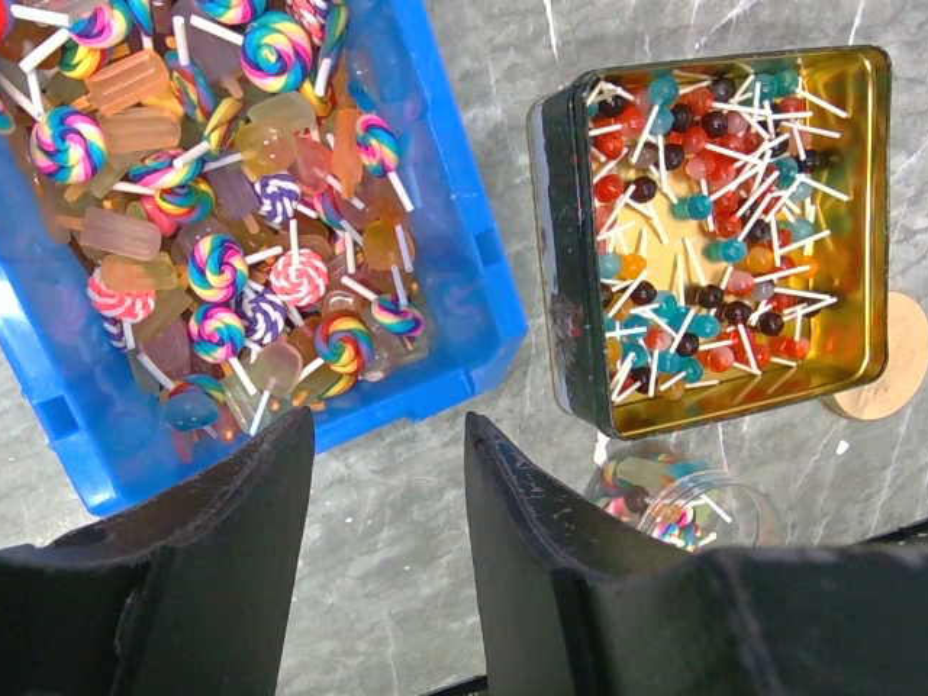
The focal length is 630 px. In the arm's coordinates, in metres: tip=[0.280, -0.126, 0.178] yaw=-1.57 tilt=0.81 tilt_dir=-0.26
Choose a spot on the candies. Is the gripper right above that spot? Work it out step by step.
Candies: at (714, 203)
Spot straight below the gripper: (320, 359)
Error right in the image ≈ 0.216 m
Error up in the image ≈ 0.079 m
Image right, in the arm's axes = (cos(yaw), sin(yaw)) = (cos(-1.57), sin(-1.57)) = (0.001, -1.000)
Image up, in the arm's axes = (-sin(yaw), cos(yaw)) = (1.000, 0.001)
Move = error right × image right + error up × image up = 0.216 × (0.001, -1.000) + 0.079 × (1.000, 0.001) = (0.079, -0.216) m
Target = tip + move = (0.280, -0.126) + (0.079, -0.216) = (0.359, -0.342) m
Length of the move = √(0.079² + (-0.216)²) = 0.230 m
Lined up (within 0.02 m)? 0.230 ≥ 0.02, so no
